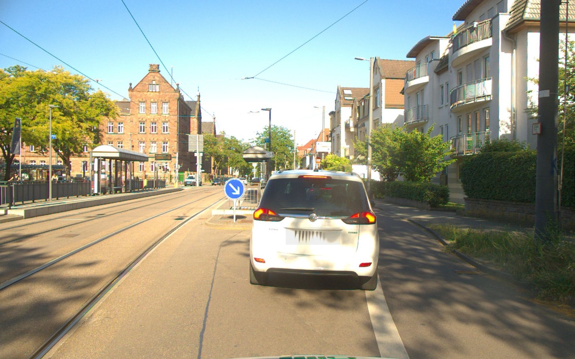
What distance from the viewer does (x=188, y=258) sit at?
9.05 meters

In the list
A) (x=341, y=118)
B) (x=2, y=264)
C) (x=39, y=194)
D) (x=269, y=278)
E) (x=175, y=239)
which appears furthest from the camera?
(x=341, y=118)

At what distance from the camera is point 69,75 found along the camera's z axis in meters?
55.9

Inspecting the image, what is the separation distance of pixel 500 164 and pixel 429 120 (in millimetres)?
19253

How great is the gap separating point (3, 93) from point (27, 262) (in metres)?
51.1

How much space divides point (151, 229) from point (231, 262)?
6149 millimetres

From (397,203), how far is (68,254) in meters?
21.5

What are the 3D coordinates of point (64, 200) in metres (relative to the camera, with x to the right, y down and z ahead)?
(-11.35, 1.15, 24.11)

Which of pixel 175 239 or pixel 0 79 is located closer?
pixel 175 239

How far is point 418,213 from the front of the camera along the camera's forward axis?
21249 mm

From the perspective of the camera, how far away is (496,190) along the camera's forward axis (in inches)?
662

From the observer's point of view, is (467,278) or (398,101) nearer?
(467,278)

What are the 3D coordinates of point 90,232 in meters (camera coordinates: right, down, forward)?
(-5.56, 1.47, 13.31)

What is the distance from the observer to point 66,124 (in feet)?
168

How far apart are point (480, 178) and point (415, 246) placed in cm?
749

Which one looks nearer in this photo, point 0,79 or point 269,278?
point 269,278

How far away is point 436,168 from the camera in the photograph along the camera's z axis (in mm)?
28604

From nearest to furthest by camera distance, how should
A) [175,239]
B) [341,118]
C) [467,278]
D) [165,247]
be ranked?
[467,278] < [165,247] < [175,239] < [341,118]

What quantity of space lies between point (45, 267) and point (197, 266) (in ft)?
8.38

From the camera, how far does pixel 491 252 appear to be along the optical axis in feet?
32.2

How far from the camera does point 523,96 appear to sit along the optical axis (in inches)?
940

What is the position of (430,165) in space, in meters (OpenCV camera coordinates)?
(7.98, -0.61, 27.98)

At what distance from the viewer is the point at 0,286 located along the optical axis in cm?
684
